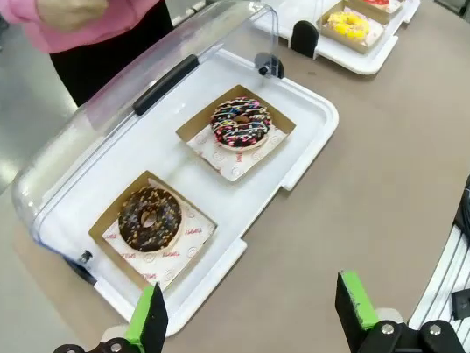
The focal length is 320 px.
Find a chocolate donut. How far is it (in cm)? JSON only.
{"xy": [150, 214], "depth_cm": 43.2}
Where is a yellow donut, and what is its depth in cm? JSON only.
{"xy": [347, 24], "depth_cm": 60.6}
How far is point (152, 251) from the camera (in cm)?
41.5
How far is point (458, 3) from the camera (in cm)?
212.4
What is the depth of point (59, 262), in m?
0.436
